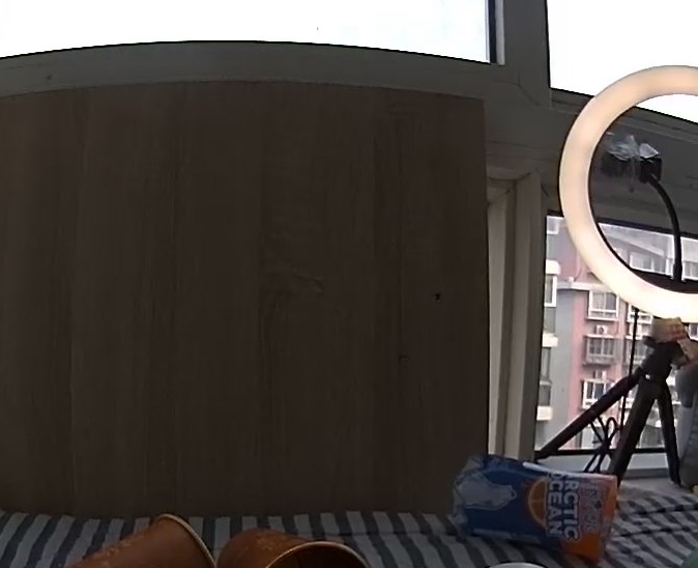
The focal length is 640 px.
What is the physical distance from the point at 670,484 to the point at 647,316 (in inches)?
8.73

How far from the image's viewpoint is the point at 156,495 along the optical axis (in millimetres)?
518

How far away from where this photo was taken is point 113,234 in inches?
21.54

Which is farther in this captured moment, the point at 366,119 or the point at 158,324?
the point at 366,119

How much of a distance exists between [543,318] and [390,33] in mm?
354

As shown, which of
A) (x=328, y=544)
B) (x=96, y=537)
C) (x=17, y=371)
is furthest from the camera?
(x=17, y=371)

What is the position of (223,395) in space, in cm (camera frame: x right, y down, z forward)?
(-10.9, 9.4, 54.1)

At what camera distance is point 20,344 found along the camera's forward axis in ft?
1.71

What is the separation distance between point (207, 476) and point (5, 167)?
351 millimetres

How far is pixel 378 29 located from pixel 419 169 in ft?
0.62

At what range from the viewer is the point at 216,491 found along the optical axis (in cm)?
52.7

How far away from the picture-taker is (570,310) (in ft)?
2.37

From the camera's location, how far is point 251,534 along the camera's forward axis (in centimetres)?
34.4

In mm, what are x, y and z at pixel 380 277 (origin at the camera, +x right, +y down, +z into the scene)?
(28, -6, 577)

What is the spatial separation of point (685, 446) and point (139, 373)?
0.60m

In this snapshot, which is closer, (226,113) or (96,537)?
(96,537)

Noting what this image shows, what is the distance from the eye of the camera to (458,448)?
565mm

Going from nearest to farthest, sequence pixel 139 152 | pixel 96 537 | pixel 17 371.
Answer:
pixel 96 537 → pixel 17 371 → pixel 139 152

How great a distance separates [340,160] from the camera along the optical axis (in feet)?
1.93

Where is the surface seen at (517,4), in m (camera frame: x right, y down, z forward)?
(0.186, -0.331, 0.672)

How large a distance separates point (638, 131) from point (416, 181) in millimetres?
278

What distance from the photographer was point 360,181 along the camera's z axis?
0.59 m

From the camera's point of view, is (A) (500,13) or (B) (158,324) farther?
(A) (500,13)
